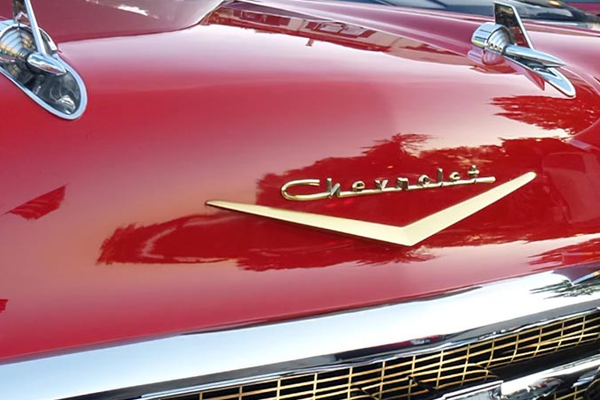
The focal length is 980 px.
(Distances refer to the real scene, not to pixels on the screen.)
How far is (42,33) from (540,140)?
0.80m

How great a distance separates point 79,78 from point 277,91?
280mm

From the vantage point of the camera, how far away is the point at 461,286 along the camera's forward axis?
1470 millimetres

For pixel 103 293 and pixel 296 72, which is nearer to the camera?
pixel 103 293

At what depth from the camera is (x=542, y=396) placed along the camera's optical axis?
1.59 metres

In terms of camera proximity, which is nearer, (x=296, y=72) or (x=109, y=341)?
(x=109, y=341)

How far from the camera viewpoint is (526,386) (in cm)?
155

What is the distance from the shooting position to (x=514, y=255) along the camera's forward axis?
1553 mm

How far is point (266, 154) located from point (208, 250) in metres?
0.15

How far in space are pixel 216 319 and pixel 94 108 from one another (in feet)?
1.03

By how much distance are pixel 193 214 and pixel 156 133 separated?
0.38ft

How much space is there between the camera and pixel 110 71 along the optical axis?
136 cm

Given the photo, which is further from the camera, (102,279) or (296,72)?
(296,72)

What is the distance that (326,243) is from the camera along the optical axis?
1.37 m

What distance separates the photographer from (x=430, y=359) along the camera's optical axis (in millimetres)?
1460

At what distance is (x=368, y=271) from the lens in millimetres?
1397

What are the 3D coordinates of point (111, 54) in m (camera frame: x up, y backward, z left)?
(0.21, -1.43, 0.27)

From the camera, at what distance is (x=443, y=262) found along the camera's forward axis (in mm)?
1467

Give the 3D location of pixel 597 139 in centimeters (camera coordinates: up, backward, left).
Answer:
(10, -170, -52)

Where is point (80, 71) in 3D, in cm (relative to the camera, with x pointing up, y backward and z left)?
(17, -134, 30)

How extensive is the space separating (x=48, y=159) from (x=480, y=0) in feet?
14.9
